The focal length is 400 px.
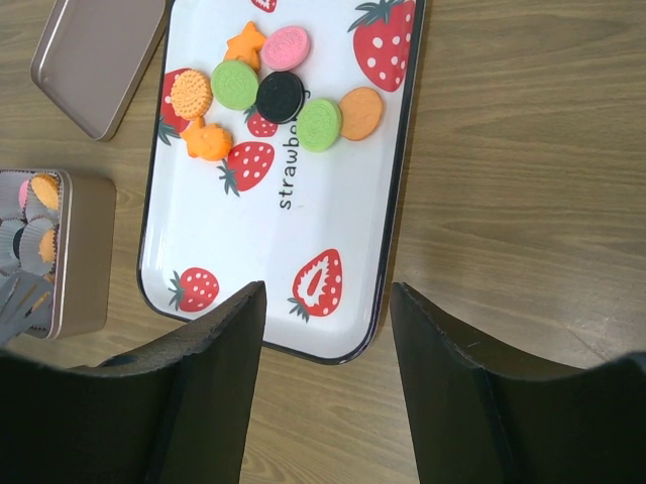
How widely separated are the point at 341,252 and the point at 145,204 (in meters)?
0.224

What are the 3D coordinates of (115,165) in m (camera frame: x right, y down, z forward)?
(-0.246, -0.093, 0.455)

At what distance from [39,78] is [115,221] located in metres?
0.252

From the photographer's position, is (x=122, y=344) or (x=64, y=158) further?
(x=64, y=158)

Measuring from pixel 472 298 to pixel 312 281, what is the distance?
130 millimetres

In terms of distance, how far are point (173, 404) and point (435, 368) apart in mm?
58

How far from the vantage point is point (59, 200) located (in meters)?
0.419

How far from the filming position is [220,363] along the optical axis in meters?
0.091

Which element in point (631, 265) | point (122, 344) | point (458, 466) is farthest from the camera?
point (122, 344)

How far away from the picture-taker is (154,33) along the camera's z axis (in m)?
0.418

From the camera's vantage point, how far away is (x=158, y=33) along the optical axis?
42.2 centimetres

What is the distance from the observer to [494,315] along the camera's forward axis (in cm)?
28.3

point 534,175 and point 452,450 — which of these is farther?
point 534,175

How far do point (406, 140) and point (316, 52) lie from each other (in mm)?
119

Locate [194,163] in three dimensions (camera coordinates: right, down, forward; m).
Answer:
(-0.135, -0.083, 0.398)

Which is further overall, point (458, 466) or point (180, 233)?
point (180, 233)

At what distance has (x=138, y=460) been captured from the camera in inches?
2.31

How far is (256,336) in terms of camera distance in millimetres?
130

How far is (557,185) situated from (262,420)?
315mm

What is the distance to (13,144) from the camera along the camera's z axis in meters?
0.549

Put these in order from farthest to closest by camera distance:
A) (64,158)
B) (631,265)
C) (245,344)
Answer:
(64,158) → (631,265) → (245,344)

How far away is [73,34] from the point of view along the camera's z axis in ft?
1.625

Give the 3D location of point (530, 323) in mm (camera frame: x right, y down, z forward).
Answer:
(141, 54, 273)
